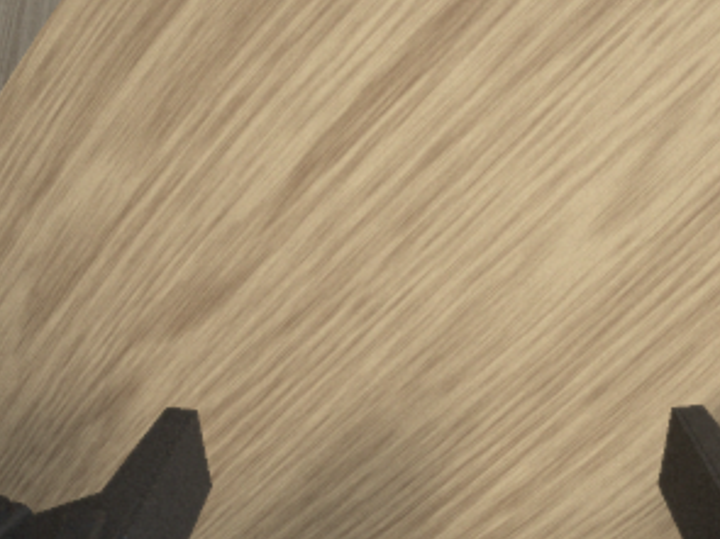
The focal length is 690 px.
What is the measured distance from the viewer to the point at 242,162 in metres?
0.183

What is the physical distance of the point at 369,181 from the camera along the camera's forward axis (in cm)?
18.1

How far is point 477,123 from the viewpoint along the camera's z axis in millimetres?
172

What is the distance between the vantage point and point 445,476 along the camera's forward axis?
211 mm

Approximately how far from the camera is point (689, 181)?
17.1 cm
